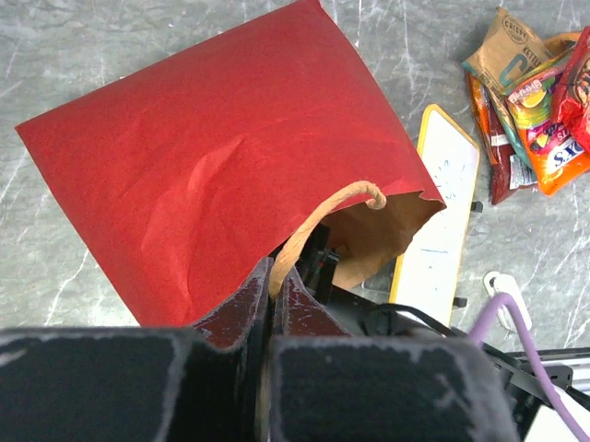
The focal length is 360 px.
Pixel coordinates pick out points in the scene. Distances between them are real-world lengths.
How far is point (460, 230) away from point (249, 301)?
19.12 inches

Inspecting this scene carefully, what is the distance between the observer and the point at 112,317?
1.432ft

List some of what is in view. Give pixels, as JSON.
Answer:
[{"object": "whiteboard", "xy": [437, 221]}]

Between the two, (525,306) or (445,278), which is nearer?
(445,278)

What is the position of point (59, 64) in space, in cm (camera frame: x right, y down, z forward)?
(-26.3, -17.8, 40.0)

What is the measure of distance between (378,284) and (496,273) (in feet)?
0.69

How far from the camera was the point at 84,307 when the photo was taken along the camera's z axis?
0.43 metres

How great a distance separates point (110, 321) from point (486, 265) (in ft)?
1.83

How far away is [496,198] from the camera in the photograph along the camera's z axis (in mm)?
555

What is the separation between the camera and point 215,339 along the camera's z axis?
0.237 feet

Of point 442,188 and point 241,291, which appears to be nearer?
point 241,291

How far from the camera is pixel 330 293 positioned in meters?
0.29

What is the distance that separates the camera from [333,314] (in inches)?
11.20

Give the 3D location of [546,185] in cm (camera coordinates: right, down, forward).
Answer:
(35.5, -5.3, 50.3)

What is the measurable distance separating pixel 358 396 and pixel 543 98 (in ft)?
1.85

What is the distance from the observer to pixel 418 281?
0.42 m

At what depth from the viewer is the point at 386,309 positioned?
296 mm

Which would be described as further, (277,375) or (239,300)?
(239,300)
